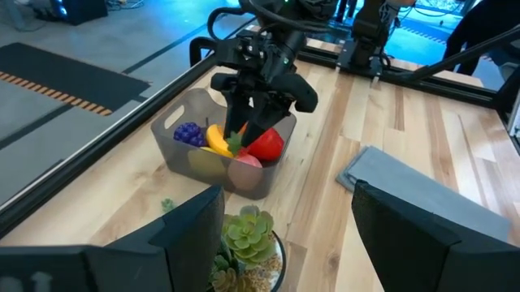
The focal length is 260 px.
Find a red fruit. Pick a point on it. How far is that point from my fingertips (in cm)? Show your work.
Where the fingertips would meet: pixel (287, 194), depth ≈ 11.0 cm
Red fruit: pixel (244, 173), depth ≈ 36.4 cm
Forward = object depth − fingertip depth = 36.4 − 11.0 = 25.4 cm
Right of the fingertips ≈ -3.5 cm
Down from the fingertips ≈ 1.6 cm
Total distance = √(forward² + right² + down²) = √(25.4² + (-3.5)² + 1.6²) = 25.7 cm
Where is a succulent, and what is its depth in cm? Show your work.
Location: (248, 226)
Opposite edges: (239, 212), (263, 260)
Size in pixels = √((263 − 239)² + (260 − 212)²) = 54 px
Real size ≈ 5.8 cm
Depth = focal length × real size / size in pixels = 260 × 5.8 / 54 = 27.9 cm
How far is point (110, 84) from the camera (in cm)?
221.1
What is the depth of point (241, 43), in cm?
32.7
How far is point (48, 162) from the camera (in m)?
1.543
